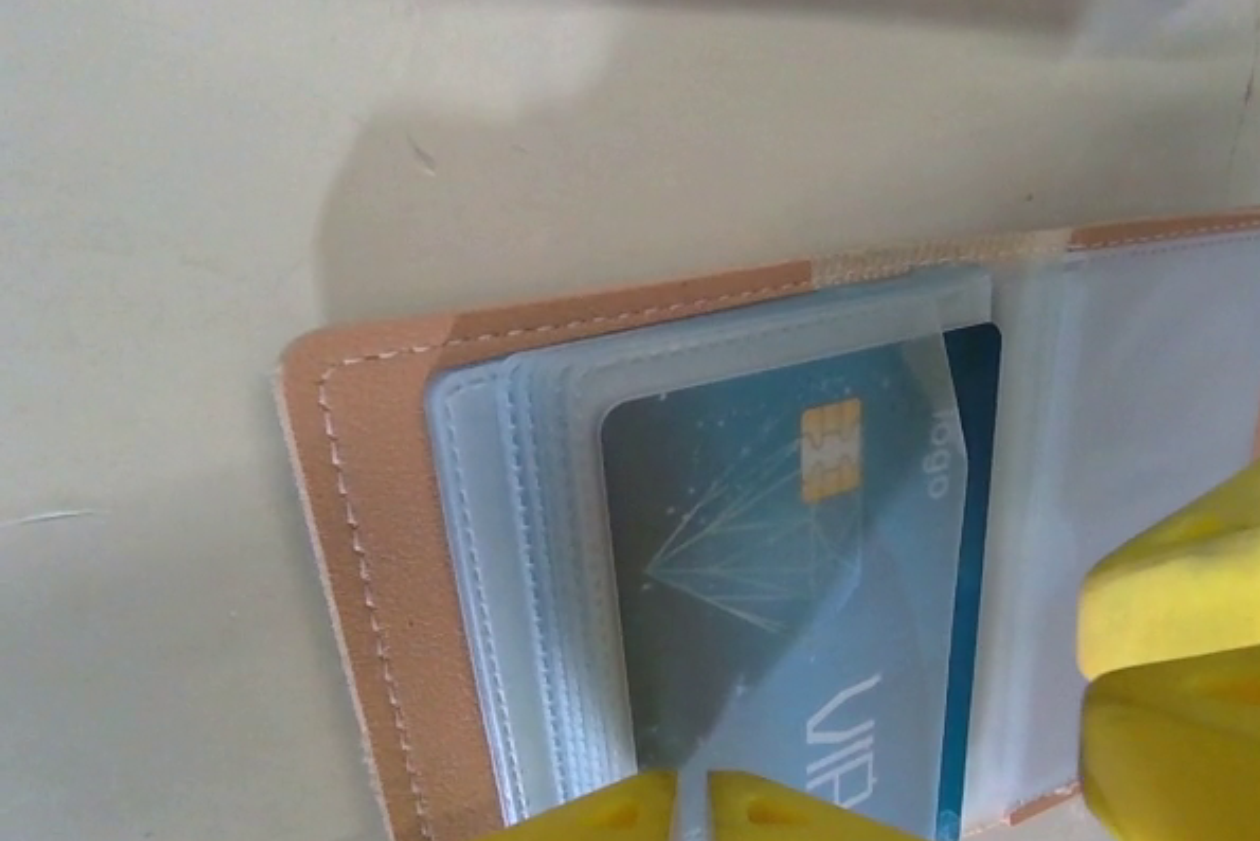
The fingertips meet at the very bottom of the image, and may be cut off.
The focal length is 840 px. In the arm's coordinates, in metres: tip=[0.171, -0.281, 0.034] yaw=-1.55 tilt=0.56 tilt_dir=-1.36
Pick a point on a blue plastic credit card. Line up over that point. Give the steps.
Blue plastic credit card: pixel (740, 568)
Going straight down, the gripper lands at: (650, 767)
Error right in the image ≈ 0.012 m
Error up in the image ≈ 0.024 m
Image right, in the arm's axes = (cos(yaw), sin(yaw)) = (cos(-1.55), sin(-1.55)) = (0.021, -1.000)
Image up, in the arm's axes = (-sin(yaw), cos(yaw)) = (1.000, 0.021)
Move = error right · image right + error up · image up = 0.012 · (0.021, -1.000) + 0.024 · (1.000, 0.021) = (0.024, -0.011) m
New position = tip + move = (0.171, -0.281) + (0.024, -0.011) = (0.195, -0.292) m
Length of the move = √(0.024² + (-0.011)²) = 0.026 m
Lined up to begin with (within 0.02 m)? 0.026 ≥ 0.02, so no
